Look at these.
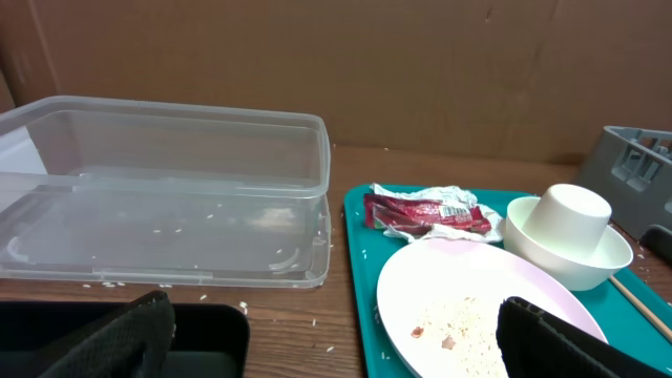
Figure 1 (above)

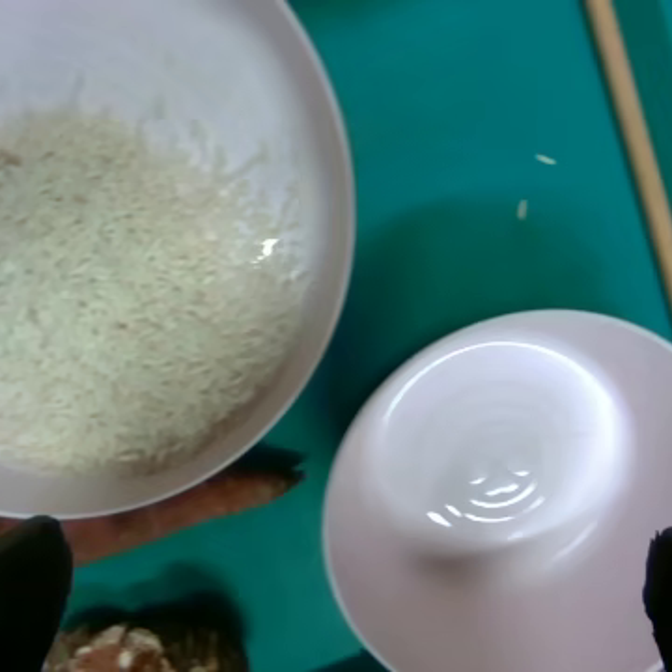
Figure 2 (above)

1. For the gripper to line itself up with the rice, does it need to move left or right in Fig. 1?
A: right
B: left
A: right
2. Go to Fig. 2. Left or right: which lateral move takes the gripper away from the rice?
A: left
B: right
B: right
